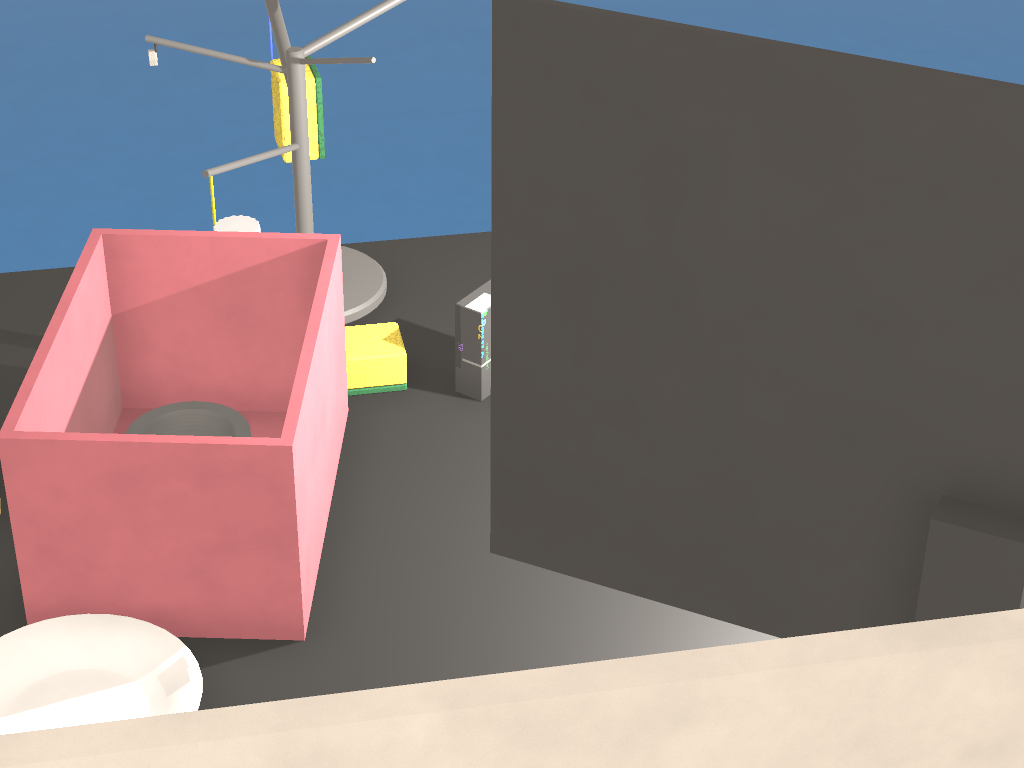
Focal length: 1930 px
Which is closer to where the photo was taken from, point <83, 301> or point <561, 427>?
Point <561, 427>
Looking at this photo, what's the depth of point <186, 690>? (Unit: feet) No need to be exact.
4 ft
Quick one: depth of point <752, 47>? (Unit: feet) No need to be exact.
3 ft
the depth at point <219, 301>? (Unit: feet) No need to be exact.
5 ft
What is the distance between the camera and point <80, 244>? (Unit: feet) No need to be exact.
12 ft
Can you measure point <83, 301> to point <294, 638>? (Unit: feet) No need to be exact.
1 ft
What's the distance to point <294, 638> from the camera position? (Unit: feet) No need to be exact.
5 ft
